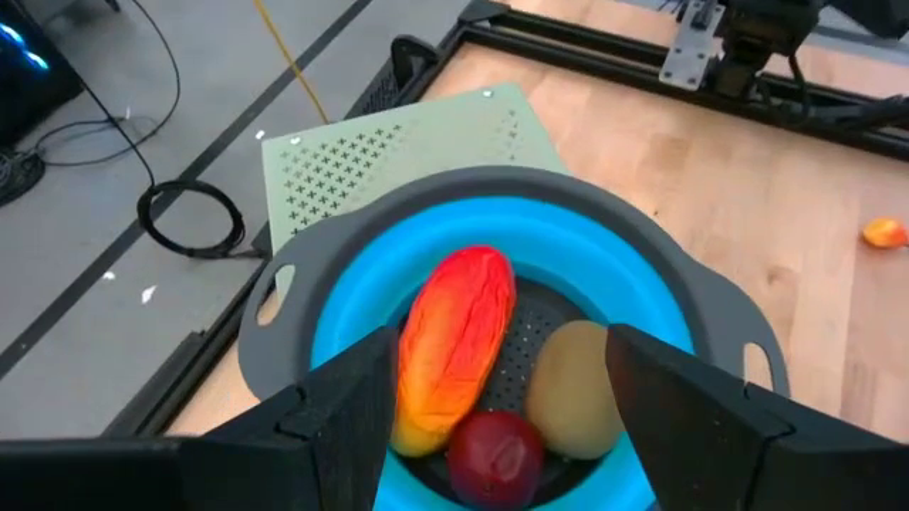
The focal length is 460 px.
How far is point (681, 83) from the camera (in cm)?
59.1
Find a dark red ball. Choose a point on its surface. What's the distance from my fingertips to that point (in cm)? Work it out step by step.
Where the fingertips would meet: at (500, 340), depth ≈ 11.0 cm
Dark red ball: at (494, 453), depth ≈ 21.1 cm
Ahead = object depth − fingertip depth = 21.1 − 11.0 = 10.1 cm
Right of the fingertips ≈ 0.7 cm
Down from the fingertips ≈ 7.0 cm
Total distance = √(ahead² + right² + down²) = √(10.1² + 0.7² + 7.0²) = 12.3 cm
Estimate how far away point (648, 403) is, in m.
0.09
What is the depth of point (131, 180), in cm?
170.1
